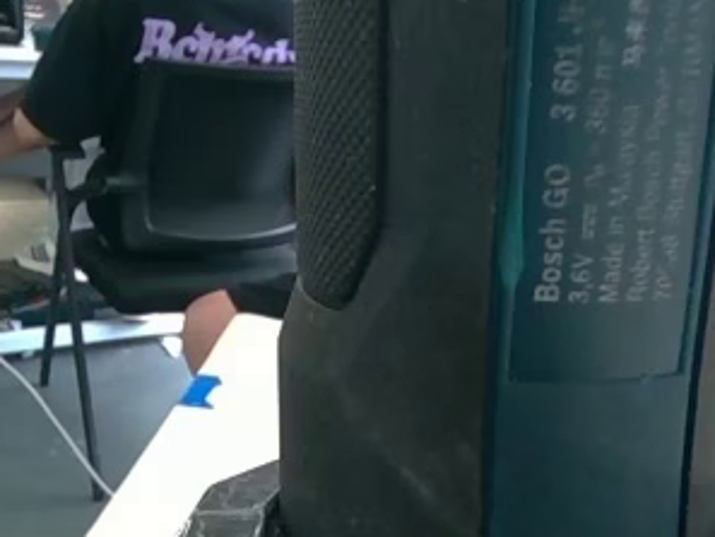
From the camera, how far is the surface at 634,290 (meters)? Roughly 0.060 meters.
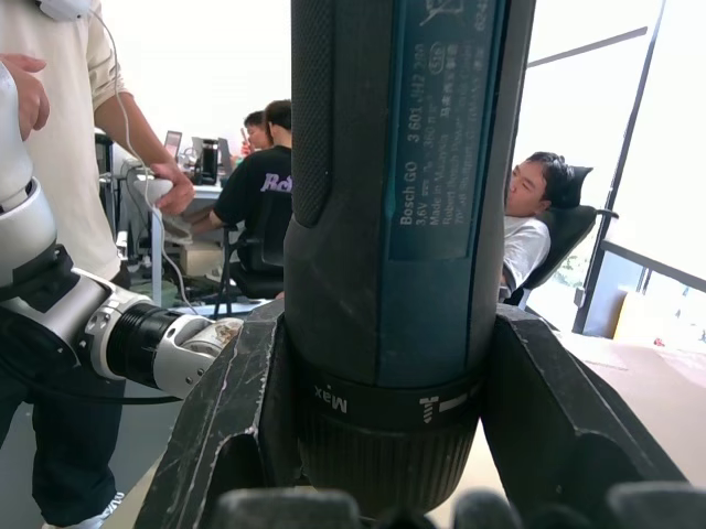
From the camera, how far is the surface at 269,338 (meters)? Roughly 0.073 meters.
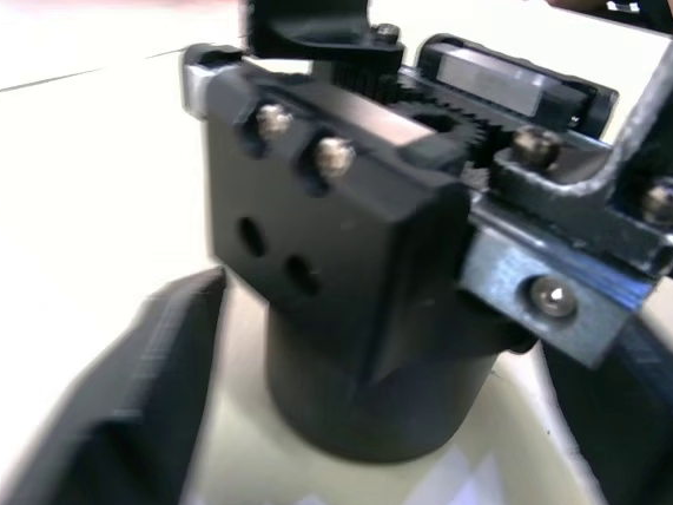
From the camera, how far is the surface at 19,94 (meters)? Roughly 0.198 meters.
